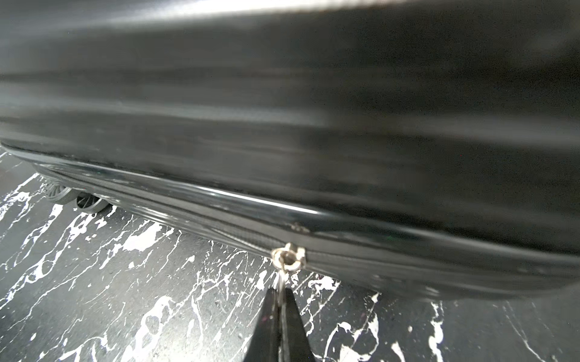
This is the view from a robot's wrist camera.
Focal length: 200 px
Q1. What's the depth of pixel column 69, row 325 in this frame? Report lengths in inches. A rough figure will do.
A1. ~7in.

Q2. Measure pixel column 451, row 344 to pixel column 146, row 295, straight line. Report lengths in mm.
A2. ~244mm.

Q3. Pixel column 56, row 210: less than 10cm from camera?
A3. Nope.

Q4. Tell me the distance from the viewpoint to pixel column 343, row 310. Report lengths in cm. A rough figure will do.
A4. ~16cm.

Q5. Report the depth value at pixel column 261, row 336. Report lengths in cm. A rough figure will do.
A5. ~6cm.

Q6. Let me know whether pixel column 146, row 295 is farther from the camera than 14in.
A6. Nope.

